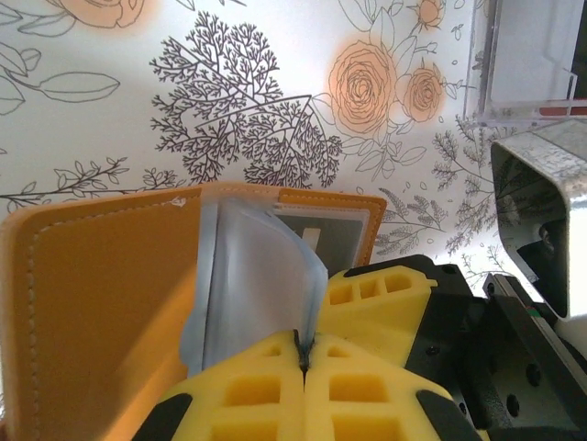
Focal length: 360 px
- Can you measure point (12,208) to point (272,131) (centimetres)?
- 8.9 centimetres
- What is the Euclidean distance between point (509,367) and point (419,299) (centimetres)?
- 3.5 centimetres
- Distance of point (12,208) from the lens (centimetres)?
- 10.2 centimetres
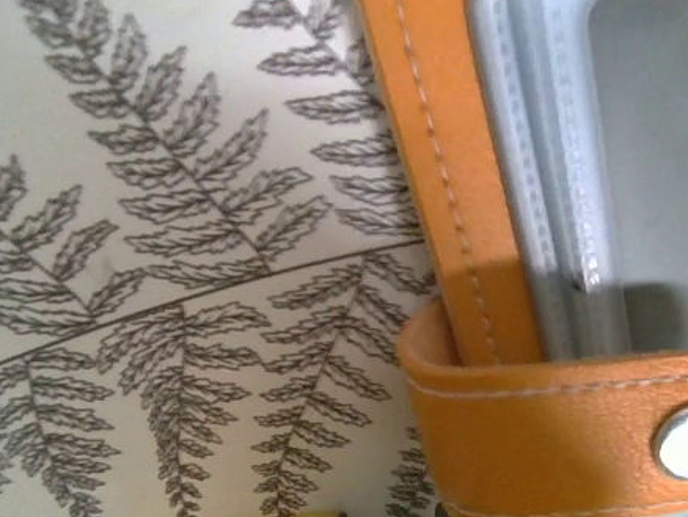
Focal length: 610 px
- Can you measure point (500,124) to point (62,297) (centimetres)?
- 5.4 centimetres
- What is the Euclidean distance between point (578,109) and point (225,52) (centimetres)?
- 3.8 centimetres
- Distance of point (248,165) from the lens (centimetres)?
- 7.2 centimetres
